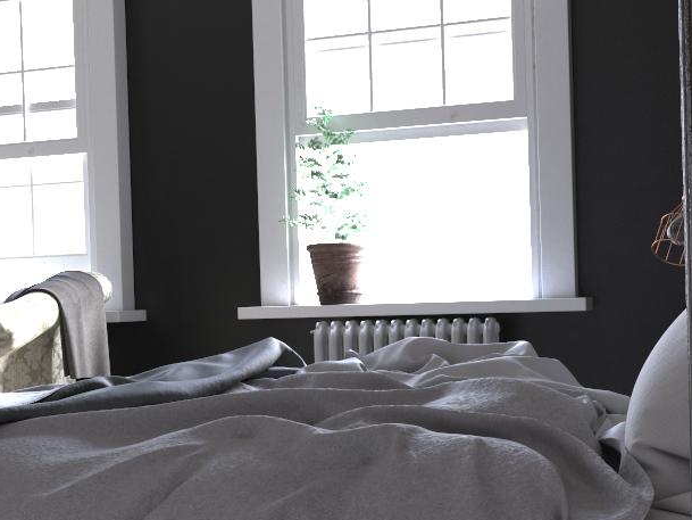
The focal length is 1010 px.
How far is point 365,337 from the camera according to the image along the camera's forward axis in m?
5.48

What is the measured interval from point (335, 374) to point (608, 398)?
681mm

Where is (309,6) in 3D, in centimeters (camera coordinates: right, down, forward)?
(-21, -147, 597)

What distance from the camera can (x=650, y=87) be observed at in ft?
17.5

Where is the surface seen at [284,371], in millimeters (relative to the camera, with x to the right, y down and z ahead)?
(-186, 341, 3081)

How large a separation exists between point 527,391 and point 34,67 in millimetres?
5364

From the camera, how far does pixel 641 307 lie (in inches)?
209

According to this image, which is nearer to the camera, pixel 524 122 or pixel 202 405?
pixel 202 405

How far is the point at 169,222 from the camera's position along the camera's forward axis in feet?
20.8

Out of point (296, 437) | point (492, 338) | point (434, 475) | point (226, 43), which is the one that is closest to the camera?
point (434, 475)

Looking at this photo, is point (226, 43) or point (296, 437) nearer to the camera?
point (296, 437)

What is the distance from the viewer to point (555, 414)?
76.8 inches

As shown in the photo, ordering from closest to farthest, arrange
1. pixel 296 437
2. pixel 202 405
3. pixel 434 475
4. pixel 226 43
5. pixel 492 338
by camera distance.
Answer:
1. pixel 434 475
2. pixel 296 437
3. pixel 202 405
4. pixel 492 338
5. pixel 226 43

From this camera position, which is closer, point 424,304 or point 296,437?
point 296,437

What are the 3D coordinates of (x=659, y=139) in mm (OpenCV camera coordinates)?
(1674, -644, 5319)

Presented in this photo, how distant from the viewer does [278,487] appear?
5.45ft

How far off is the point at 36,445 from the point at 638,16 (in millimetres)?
4378

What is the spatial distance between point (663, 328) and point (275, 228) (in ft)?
7.45

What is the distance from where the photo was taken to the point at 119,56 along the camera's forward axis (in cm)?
641

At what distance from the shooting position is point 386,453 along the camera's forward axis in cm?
166

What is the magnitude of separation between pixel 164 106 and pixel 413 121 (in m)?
1.66

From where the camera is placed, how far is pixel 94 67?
640cm

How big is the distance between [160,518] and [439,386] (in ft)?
2.77
